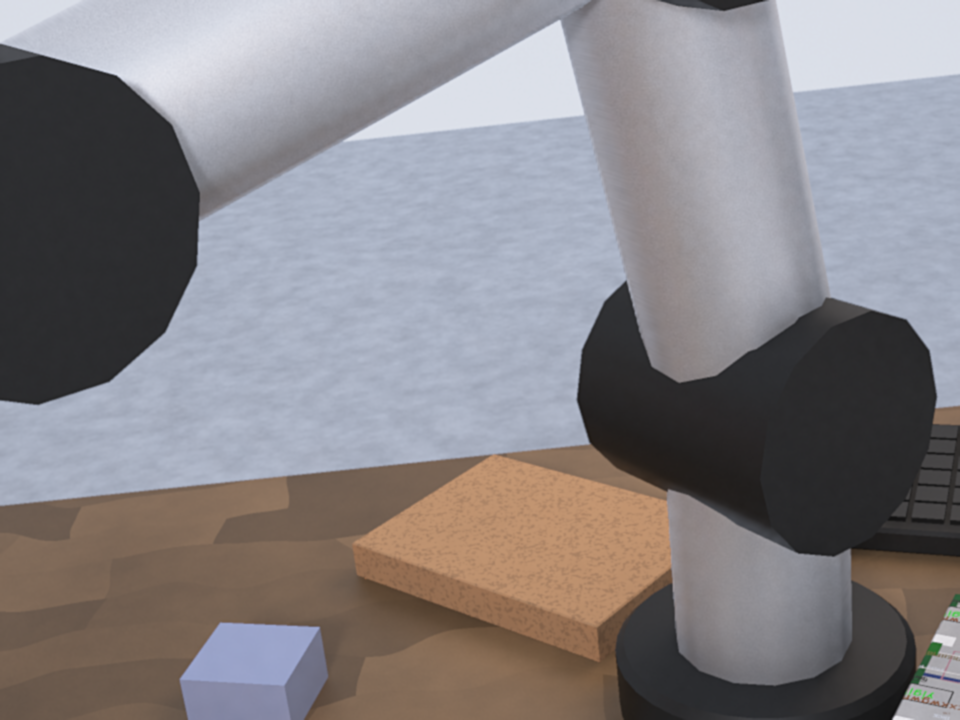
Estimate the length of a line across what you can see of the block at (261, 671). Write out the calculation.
Physical size ≈ 6.7 cm
Opposite edges: (185, 671), (326, 671)
Apparent size = 326 - 185 = 141 px
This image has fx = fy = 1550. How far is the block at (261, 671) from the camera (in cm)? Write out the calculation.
Depth = focal length · physical size / apparent size = 1550 · 6.7 / 141 = 73.7 cm
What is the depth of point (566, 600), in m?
0.749
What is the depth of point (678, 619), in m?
0.663
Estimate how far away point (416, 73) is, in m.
0.487
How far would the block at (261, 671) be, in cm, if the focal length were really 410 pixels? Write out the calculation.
Depth = focal length · physical size / apparent size = 410 · 6.7 / 141 = 19.5 cm
